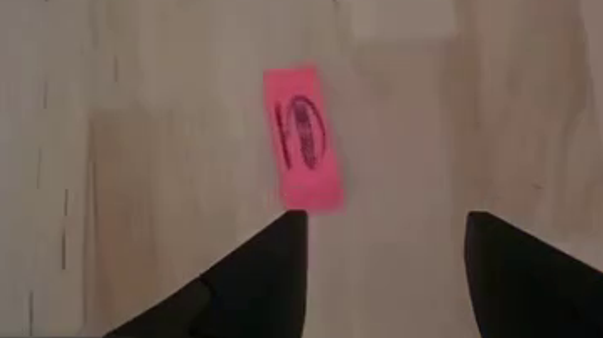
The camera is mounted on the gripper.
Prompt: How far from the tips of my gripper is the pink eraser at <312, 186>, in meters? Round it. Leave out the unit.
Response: 0.09

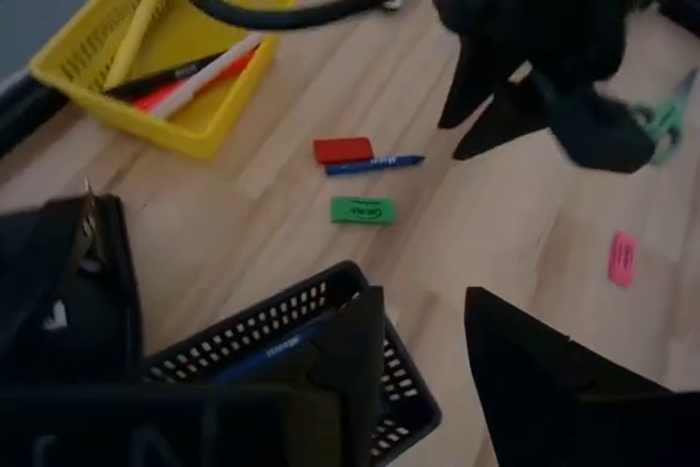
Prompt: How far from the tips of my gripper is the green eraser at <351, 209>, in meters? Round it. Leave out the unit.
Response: 0.23

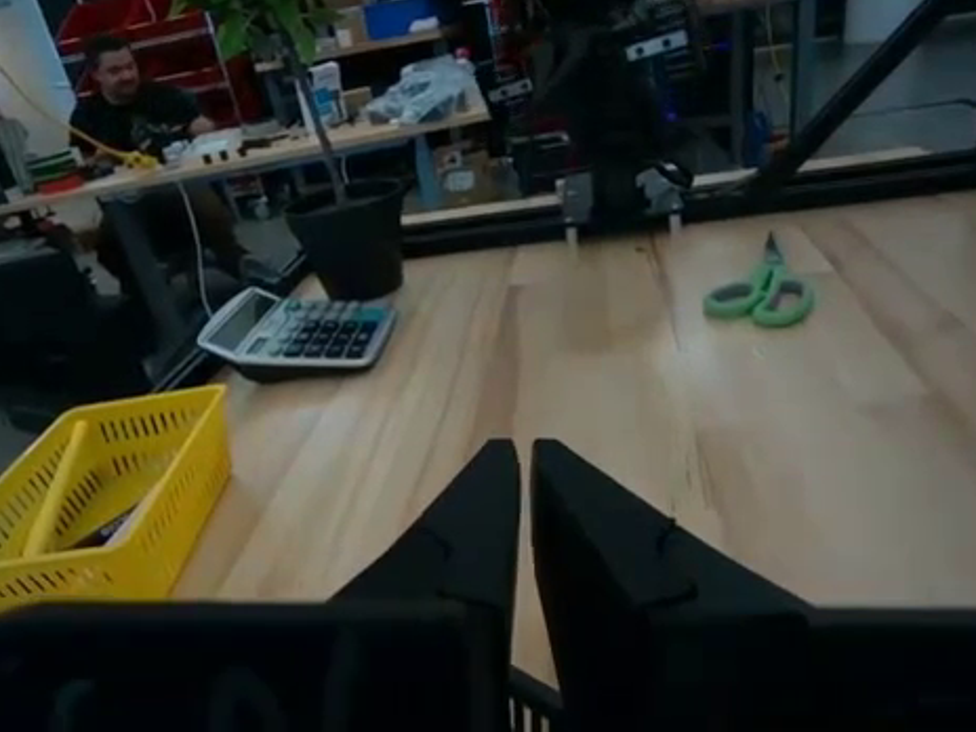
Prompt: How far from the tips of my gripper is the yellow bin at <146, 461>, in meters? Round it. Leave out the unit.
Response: 0.41

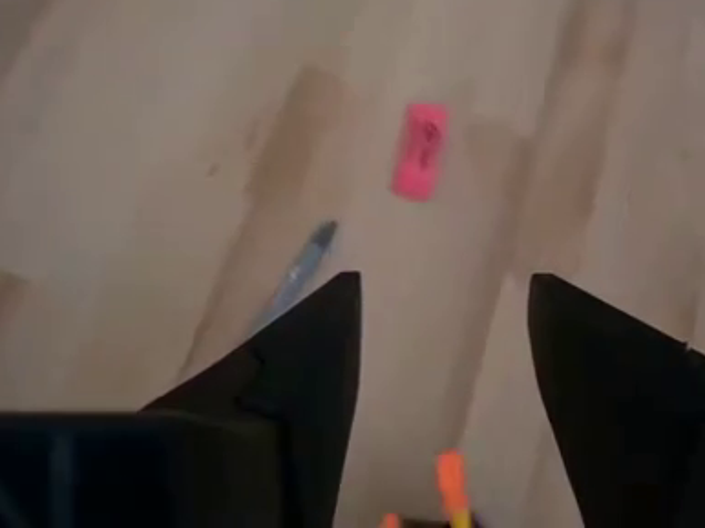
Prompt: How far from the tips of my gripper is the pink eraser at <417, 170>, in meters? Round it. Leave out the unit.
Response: 0.20

